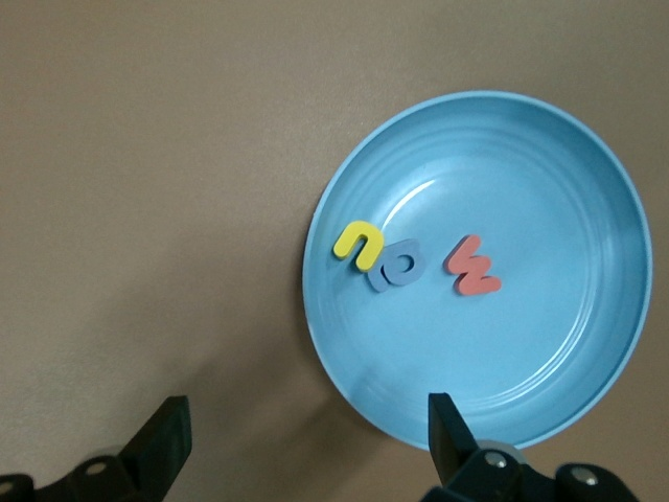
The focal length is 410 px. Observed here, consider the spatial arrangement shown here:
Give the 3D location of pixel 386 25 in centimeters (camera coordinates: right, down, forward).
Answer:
(2.8, -12.8, 22.6)

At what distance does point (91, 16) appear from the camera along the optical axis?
0.683ft

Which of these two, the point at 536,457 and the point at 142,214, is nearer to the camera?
the point at 142,214

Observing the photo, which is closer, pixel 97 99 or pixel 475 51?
pixel 97 99

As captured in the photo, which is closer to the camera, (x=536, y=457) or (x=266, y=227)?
(x=266, y=227)

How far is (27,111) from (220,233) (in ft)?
0.38

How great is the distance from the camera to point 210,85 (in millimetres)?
217

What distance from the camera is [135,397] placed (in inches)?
8.77

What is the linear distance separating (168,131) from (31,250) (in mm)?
96

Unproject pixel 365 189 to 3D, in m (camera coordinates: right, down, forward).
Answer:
(0.016, -0.035, 0.222)

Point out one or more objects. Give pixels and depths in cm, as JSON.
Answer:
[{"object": "blue plate", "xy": [585, 345], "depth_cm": 23.9}, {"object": "yellow letter", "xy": [365, 230], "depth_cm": 21.6}, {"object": "red-pink letter", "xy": [473, 268], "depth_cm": 22.9}, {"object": "slate-blue letter", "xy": [397, 266], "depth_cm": 22.8}]

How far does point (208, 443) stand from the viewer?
229mm

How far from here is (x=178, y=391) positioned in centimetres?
22.5

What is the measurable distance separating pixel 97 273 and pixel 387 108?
18.3cm

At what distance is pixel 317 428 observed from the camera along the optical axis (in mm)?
236

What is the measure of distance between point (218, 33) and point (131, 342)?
17.4cm

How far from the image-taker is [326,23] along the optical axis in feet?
0.73

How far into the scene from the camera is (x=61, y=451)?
220 mm
